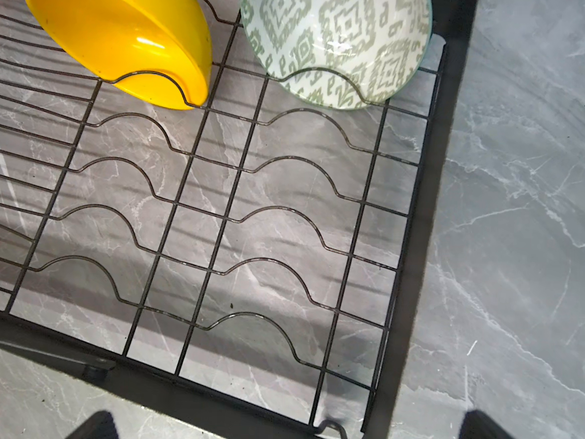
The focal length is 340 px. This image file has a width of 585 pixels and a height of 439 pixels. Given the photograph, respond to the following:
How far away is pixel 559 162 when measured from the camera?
0.258 metres

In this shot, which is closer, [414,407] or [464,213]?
[414,407]

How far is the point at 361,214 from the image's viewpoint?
22.9 cm

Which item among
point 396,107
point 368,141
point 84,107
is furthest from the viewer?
point 84,107

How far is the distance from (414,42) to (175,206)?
0.186 meters

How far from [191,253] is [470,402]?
0.219 m

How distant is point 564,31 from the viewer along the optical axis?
0.283 m

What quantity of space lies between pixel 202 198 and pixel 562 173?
273 millimetres

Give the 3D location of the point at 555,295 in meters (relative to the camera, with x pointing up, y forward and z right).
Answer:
(-0.050, 0.236, 0.185)

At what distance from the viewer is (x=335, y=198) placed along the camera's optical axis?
25.8 cm

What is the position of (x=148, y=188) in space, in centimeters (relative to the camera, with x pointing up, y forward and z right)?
(2.2, 26.8, -11.4)

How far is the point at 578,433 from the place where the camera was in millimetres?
215

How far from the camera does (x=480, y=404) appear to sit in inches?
8.76

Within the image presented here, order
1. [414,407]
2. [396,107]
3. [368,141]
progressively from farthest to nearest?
[368,141]
[396,107]
[414,407]

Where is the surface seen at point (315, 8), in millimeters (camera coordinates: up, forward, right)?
(143, 254, 17)

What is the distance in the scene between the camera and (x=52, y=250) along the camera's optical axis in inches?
10.35

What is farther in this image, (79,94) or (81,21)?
(79,94)

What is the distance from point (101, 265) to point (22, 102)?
0.143 metres

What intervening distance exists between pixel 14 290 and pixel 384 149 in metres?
0.296

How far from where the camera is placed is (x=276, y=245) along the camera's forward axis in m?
0.252

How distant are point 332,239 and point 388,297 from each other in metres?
0.056

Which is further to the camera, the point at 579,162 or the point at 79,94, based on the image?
the point at 79,94

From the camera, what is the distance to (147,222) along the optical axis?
0.861ft
